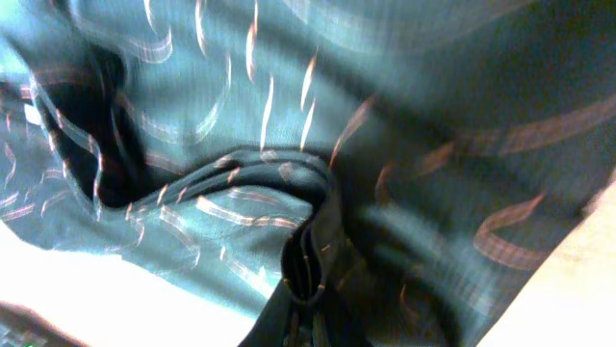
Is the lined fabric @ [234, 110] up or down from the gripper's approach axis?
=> up
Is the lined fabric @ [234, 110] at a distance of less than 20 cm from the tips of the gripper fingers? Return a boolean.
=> true
